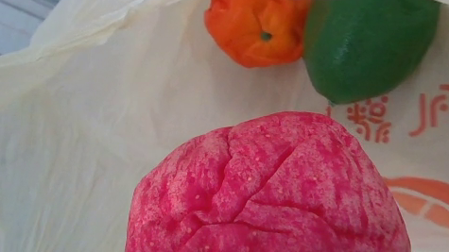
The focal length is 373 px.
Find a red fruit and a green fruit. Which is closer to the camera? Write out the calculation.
Red fruit: pixel (270, 237), depth ≈ 6.6 cm
Green fruit: pixel (370, 38), depth ≈ 17.9 cm
Comparison: 6.6 < 17.9
Closer to the camera: red fruit
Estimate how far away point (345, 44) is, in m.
0.185
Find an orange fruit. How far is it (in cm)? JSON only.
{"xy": [256, 25], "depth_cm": 23.2}
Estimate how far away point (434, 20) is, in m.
0.186
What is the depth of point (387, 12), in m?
0.178
